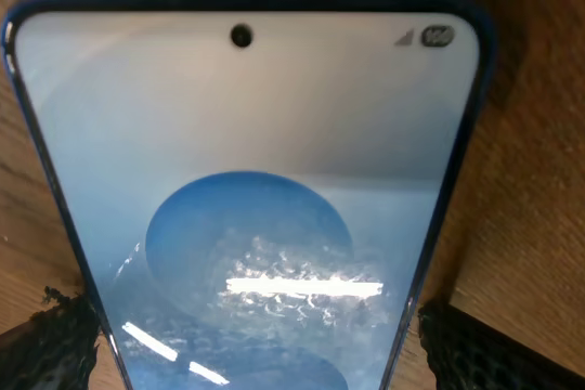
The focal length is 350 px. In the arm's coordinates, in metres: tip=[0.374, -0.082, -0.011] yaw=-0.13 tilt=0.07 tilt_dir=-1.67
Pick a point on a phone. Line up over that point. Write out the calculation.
Phone: at (249, 128)
Going straight down, the gripper lands at: (264, 320)
Error right in the picture ≈ -0.003 m
Error up in the picture ≈ 0.056 m
Picture right, in the arm's axes = (cos(yaw), sin(yaw)) = (cos(-0.13), sin(-0.13)) = (0.992, -0.130)
Picture up, in the arm's axes = (-sin(yaw), cos(yaw)) = (0.130, 0.992)
Move = error right × picture right + error up × picture up = -0.003 × (0.992, -0.130) + 0.056 × (0.130, 0.992) = (0.004, 0.056) m
Target = tip + move = (0.374, -0.082) + (0.004, 0.056) = (0.378, -0.026) m
Distance to move = √(0.004² + 0.056²) = 0.056 m
Lined up already (within 0.02 m)? 0.056 ≥ 0.02, so no
